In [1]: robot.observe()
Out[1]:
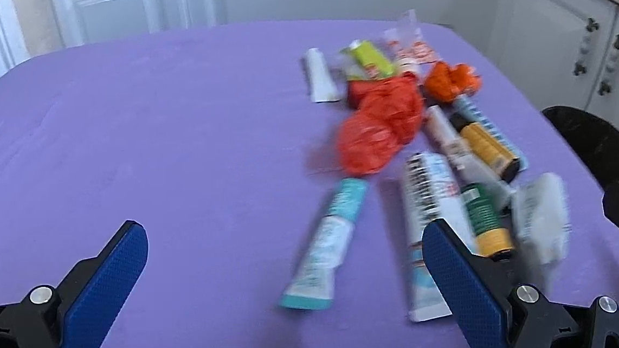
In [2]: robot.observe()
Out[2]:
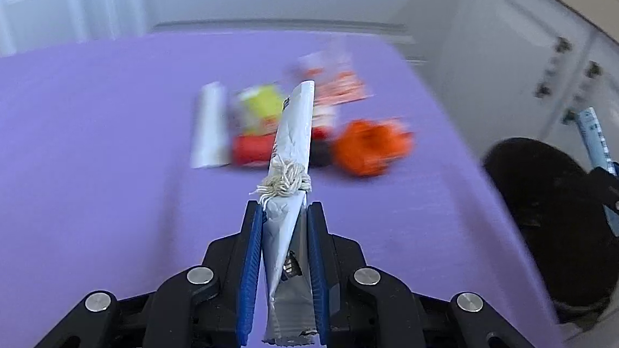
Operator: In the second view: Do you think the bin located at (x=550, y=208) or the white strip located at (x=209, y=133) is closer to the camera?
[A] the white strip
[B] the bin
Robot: [A] the white strip
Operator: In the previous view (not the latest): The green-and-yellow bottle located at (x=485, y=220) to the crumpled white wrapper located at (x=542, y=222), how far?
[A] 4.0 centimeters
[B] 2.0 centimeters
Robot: [A] 4.0 centimeters
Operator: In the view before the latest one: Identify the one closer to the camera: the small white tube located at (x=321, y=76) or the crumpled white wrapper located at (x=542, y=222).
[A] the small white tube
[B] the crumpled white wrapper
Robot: [B] the crumpled white wrapper
